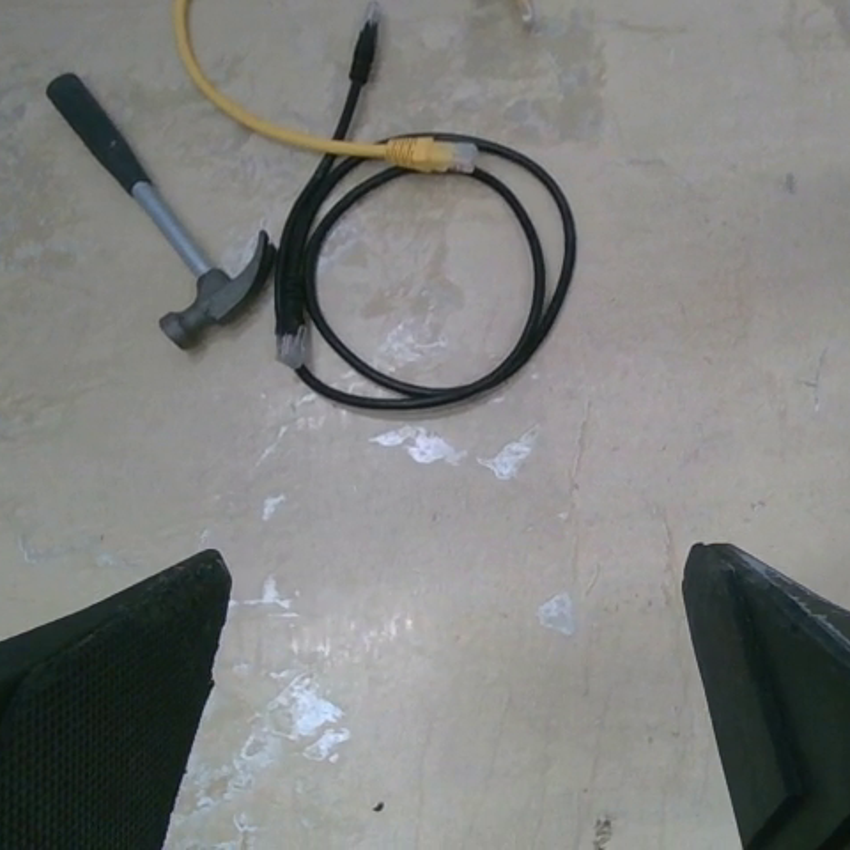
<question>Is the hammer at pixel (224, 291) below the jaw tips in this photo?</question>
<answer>no</answer>
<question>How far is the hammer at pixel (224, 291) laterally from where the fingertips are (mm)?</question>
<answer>left: 121 millimetres</answer>
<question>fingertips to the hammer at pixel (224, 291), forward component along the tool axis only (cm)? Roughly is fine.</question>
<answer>20 centimetres</answer>
